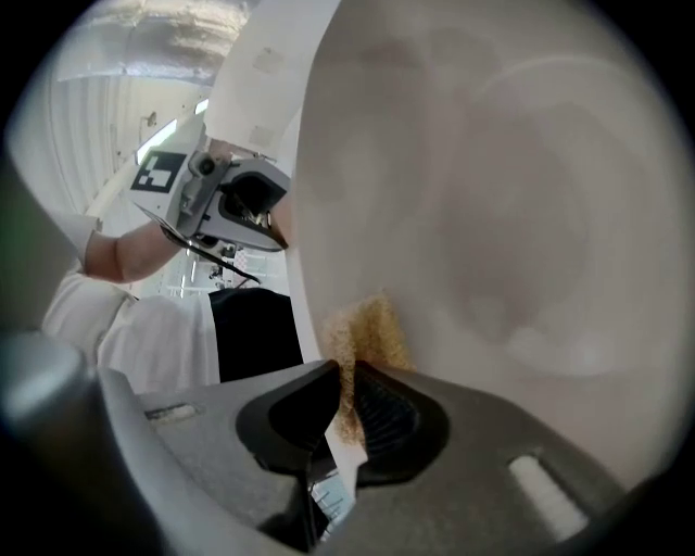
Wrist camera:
Tell me the distance between the spot at pixel (431, 407) and the spot at pixel (272, 150). [metres] No need to be exact.
0.63
Tell me the distance between the spot at pixel (261, 380) and the spot at pixel (263, 250). [metres] No need to be exact.
0.13
Tell me the distance between the spot at pixel (255, 211) and the spot at pixel (369, 409). [metres] No need to be exact.
0.25
Depth of the spot at pixel (289, 375) from the viewer (metres)? No need to be exact.
0.08
Camera distance of the spot at pixel (261, 380) (metres)? No need to be exact.
0.07
Is the spot at pixel (431, 407) nearer the camera than the spot at pixel (263, 250), or is it the reverse?
spot at pixel (431, 407)
